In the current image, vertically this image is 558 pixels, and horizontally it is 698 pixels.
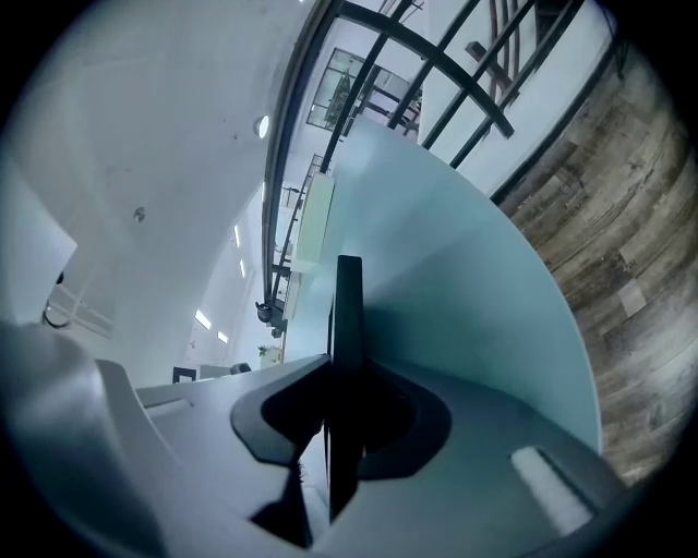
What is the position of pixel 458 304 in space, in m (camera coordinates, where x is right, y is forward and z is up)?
(0.049, 0.063, -0.013)

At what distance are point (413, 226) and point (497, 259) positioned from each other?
0.058 metres

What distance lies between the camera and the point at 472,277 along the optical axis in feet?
0.193

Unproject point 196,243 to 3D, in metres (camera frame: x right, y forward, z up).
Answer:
(-2.499, 2.128, 0.529)

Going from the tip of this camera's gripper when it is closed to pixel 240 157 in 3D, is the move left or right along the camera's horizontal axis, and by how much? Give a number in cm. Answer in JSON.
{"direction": "left", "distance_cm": 260.1}

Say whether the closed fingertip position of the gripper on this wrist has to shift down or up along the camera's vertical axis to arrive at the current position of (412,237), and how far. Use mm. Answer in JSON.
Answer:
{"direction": "up", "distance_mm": 78}

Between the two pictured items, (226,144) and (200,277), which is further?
(226,144)

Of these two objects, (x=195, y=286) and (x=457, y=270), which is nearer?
(x=457, y=270)

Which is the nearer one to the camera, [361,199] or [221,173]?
[361,199]

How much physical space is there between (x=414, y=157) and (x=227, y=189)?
4.080 meters

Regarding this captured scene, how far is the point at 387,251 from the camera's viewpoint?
12.4cm

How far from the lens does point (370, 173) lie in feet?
0.621

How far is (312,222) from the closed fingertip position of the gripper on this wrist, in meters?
0.331

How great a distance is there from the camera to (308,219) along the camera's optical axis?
37.3cm

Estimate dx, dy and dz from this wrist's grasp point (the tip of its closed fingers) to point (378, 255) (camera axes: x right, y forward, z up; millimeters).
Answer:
(34, 30, 70)

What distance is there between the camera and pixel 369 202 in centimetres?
17.8

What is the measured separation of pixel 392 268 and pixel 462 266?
2.16 inches

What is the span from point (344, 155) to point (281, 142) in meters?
0.308

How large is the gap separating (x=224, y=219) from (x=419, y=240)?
3.728 metres

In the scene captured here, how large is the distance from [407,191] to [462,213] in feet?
0.184

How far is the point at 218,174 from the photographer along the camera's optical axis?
2.538 metres

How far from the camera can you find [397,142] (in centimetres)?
13.8

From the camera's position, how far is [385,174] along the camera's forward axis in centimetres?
14.9

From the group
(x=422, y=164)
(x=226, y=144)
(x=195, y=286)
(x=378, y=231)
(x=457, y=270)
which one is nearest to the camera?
(x=457, y=270)

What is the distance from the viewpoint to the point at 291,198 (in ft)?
15.587

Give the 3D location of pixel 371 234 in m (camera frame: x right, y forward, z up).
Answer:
(0.023, 0.157, 0.040)

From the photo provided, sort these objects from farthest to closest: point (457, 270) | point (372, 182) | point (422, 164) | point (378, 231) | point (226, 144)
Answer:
point (226, 144)
point (372, 182)
point (378, 231)
point (422, 164)
point (457, 270)
